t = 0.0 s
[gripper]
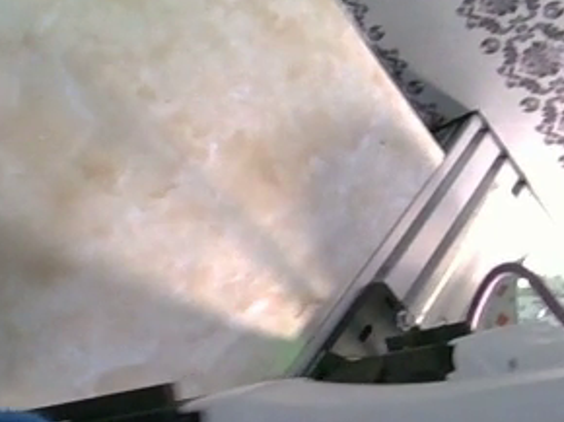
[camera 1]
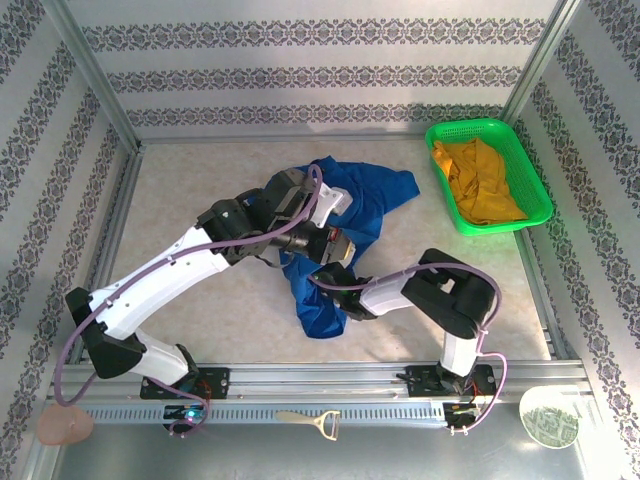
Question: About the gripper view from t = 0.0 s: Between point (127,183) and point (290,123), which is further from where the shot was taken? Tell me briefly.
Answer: Point (290,123), it's more distant.

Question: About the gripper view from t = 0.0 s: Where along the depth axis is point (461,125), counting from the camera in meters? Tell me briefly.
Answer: Looks like 0.695 m.

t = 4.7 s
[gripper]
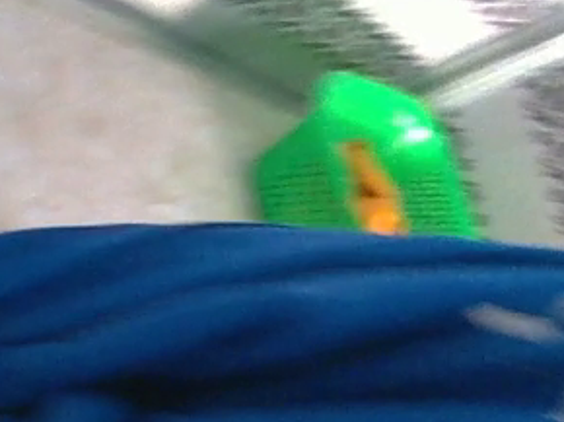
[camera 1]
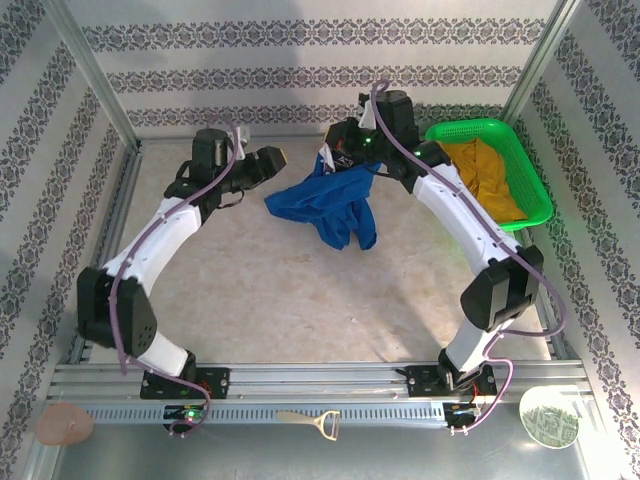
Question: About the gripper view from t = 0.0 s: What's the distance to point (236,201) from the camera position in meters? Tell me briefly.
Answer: Maybe 0.501 m.

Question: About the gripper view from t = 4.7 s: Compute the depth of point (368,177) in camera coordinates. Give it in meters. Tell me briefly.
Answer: Approximately 0.569 m.

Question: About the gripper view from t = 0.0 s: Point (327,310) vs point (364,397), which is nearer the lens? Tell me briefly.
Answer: Point (364,397) is closer.

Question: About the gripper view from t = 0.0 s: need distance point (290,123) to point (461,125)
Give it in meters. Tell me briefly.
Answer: I get 0.205 m.

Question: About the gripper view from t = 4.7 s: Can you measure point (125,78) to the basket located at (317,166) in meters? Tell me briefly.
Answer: roughly 0.155 m

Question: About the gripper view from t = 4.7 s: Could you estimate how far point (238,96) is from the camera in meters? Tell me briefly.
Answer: Approximately 0.677 m.

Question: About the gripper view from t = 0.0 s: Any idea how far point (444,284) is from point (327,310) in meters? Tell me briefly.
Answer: 0.126 m or so.

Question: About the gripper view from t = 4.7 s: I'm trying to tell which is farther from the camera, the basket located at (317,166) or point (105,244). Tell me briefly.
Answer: The basket located at (317,166) sits farther back.

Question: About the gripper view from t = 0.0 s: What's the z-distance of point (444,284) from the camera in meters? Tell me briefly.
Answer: Somewhere near 0.610 m.

